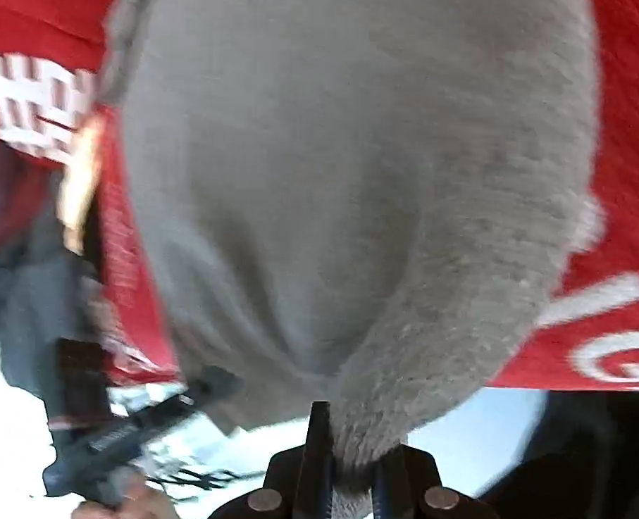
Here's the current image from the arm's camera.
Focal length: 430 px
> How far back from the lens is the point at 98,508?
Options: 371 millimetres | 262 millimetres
262 millimetres
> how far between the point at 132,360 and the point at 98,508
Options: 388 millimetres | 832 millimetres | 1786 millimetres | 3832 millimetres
832 millimetres
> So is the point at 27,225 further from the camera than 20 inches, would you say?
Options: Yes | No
Yes
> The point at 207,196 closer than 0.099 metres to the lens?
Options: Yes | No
No
